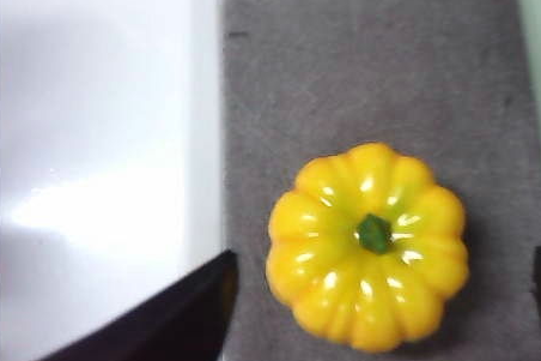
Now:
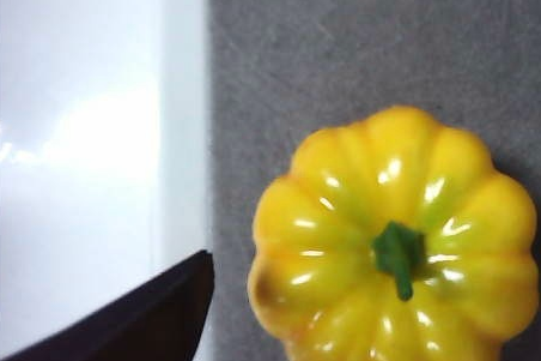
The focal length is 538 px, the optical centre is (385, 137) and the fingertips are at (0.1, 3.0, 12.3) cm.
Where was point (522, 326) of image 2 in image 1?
[459, 287]
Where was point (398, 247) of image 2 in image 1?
[375, 227]
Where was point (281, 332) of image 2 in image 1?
[291, 296]
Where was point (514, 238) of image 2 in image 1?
[450, 225]
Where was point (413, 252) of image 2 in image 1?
[385, 231]
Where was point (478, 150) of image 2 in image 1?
[424, 169]
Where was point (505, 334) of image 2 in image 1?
[448, 291]
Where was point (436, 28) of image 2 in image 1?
[391, 93]
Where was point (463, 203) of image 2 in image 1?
[416, 202]
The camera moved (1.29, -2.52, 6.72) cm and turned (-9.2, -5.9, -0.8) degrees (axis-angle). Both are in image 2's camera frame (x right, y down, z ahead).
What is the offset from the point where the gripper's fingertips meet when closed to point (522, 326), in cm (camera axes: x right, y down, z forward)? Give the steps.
In image 1: (459, 287)
Lens distortion: small
Without the rotation = (459, 287) rotated by (9.2, 5.9, 0.8) degrees = (512, 200)
Parallax in y = 200 - 326 = -126 px
Pixels from centre = 200 - 137 = 63 px
Depth = (focal length * move down - pixels from centre * move ahead) / parallax = (538 * (-2.52) - 63 * 6.72) / (-126) = (-1355.76 - 423.36) / (-126) = -1779.12 / (-126) = 14.1 cm
Right of the camera = (x - centre x) * depth / focal length = (522 - 385) * 14.1 / 538 = 3.6 cm
Down from the camera = (y - centre y) * depth / focal length = (326 - 137) * 14.1 / 538 = 5.0 cm
From the fingertips = (right, down, depth) - fingertips = (3.6, 5.0, 14.1) - (0.1, 3.0, 12.3) = (3.5, 2.0, 1.8) cm
Between the fingers? no
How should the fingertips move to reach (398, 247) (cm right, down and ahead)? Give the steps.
In image 1: (375, 227)
Lens distortion: small
Without the rotation = (375, 227) rotated by (9.2, 5.9, 0.8) degrees = (430, 140)
Parallax in y = 140 - 247 = -107 px
Pixels from centre = 140 - 137 = 3 px
Depth = (focal length * move down - pixels from centre * move ahead) / parallax = (538 * (-2.52) - 3 * 6.72) / (-107) = (-1355.76 - 20.16) / (-107) = -1375.92 / (-107) = 12.9 cm
Right of the camera = (x - centre x) * depth / focal length = (398 - 385) * 12.9 / 538 = 0.3 cm
Down from the camera = (y - centre y) * depth / focal length = (247 - 137) * 12.9 / 538 = 2.6 cm
From the fingertips = (right, down, depth) - fingertips = (0.3, 2.6, 12.9) - (0.1, 3.0, 12.3) = (0.2, -0.4, 0.6) cm
Between the fingers? maybe
